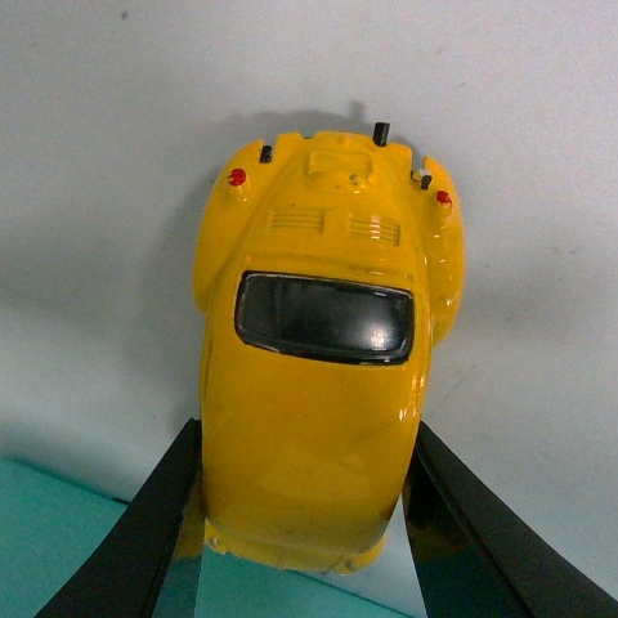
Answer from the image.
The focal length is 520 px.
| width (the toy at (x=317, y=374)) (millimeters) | 35 |
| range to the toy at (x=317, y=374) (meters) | 0.08 |
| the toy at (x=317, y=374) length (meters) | 0.08 |
